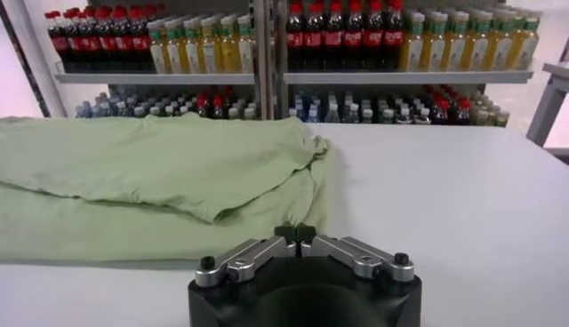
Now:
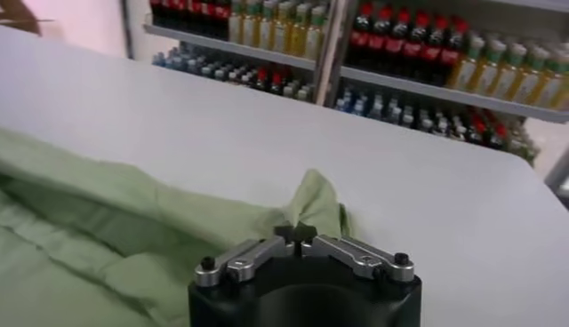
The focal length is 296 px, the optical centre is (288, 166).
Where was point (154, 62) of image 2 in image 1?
[78, 114]
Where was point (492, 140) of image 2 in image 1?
[460, 116]
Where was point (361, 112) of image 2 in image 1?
[317, 117]
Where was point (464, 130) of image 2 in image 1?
[428, 111]
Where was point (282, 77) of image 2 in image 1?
[224, 99]
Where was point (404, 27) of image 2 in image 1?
[339, 17]
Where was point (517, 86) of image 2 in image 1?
[470, 54]
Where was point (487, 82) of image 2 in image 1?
[438, 56]
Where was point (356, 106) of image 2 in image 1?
[311, 112]
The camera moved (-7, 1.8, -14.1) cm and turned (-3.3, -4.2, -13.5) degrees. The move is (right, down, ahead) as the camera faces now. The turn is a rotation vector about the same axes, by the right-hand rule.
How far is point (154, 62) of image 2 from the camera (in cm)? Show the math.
Match in image 1: (78, 114)
Lens distortion: small
Without the rotation = (78, 114) rotated by (3.3, 4.2, 13.5) degrees = (125, 55)
Disparity in x = 125 - 154 = -29 px
Pixels from centre = 125 - 288 = -163 px
Depth = (focal length * move right - pixels from centre * move ahead) / disparity = (296 * (-7) - (-163) * (-14.1)) / (-29) = (-2072 - 2298.3) / (-29) = -4370.3 / (-29) = 150.7 cm
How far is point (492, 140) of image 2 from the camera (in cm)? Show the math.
Match in image 1: (460, 116)
Lens distortion: small
Without the rotation = (460, 116) rotated by (3.3, 4.2, 13.5) degrees = (501, 142)
Disparity in x = 501 - 492 = 9 px, too small to triangulate
Depth: about 119.1 cm
